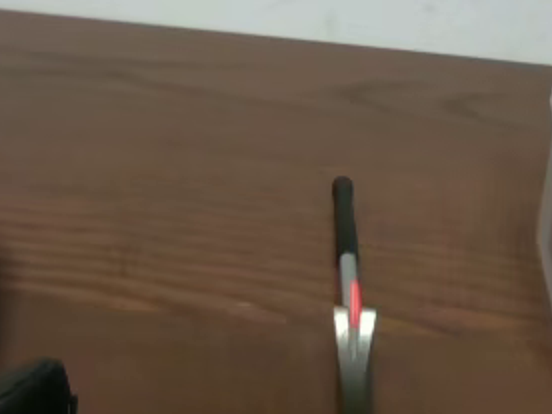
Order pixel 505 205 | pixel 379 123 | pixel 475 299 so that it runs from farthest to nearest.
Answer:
1. pixel 379 123
2. pixel 505 205
3. pixel 475 299

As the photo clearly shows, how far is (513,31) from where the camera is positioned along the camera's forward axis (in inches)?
21.64

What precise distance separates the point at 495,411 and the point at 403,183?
17.8cm

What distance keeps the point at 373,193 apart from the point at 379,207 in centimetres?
1.5

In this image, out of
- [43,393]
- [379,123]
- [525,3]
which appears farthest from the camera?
[525,3]

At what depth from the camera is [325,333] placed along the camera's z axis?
324 millimetres

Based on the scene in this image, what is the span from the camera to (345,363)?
24.7cm

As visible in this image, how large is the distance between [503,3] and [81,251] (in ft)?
1.291

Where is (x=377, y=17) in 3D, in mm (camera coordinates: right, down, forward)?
(90, -171, 570)

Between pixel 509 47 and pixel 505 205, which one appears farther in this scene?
pixel 509 47

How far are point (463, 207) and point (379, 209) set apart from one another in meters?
0.054

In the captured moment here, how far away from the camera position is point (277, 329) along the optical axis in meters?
0.327

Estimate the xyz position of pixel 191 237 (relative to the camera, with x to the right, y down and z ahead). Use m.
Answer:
(-0.045, 0.016, 0.384)

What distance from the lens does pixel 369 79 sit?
547 mm

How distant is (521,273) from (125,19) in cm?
44.6

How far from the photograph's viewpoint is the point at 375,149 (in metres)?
0.458

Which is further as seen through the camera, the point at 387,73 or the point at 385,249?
the point at 387,73

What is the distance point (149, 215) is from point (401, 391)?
184 millimetres

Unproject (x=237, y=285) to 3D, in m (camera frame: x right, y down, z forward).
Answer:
(-0.018, 0.040, 0.352)

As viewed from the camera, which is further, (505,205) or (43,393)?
(505,205)

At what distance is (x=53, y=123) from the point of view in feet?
1.592

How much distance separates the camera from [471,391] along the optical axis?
29.1cm

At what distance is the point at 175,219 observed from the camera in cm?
39.8
